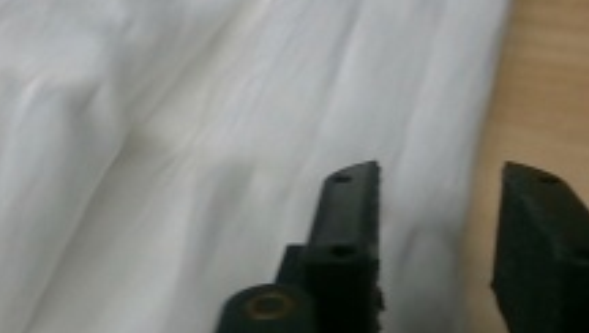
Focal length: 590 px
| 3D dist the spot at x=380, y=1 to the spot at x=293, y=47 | 3.1 cm |
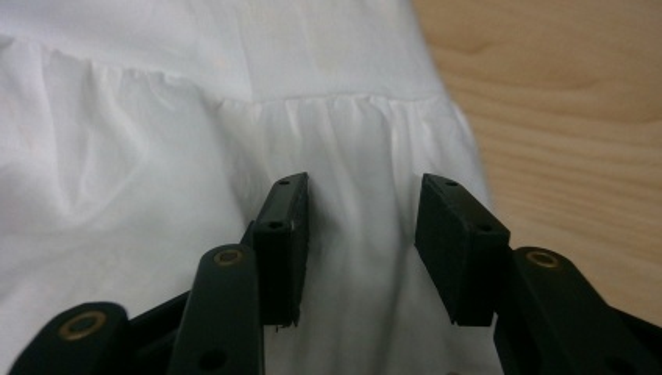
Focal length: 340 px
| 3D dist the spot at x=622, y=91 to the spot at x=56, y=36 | 24.5 cm |
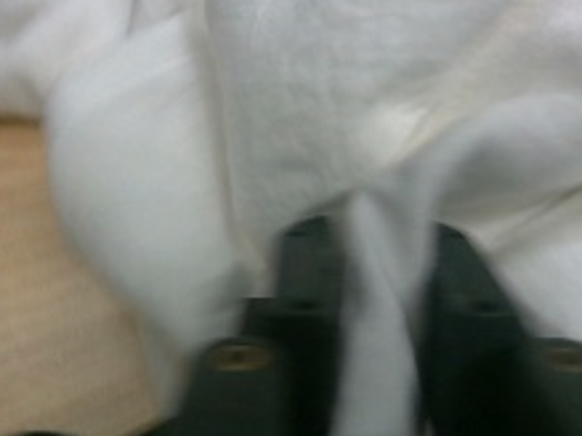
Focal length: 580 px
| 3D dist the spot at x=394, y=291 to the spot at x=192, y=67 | 7.5 cm |
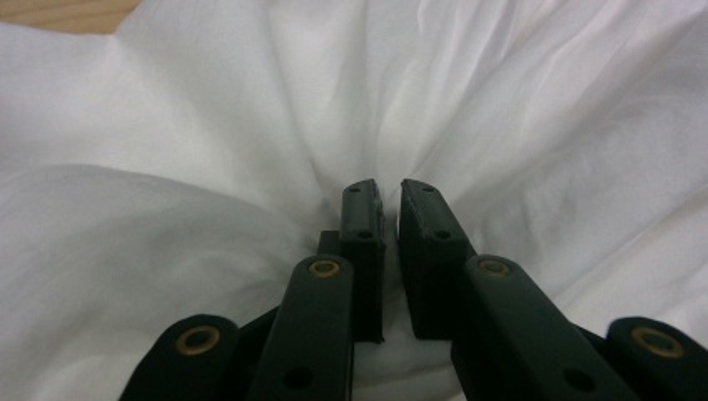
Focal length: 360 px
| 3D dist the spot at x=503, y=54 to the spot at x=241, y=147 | 10.4 cm |
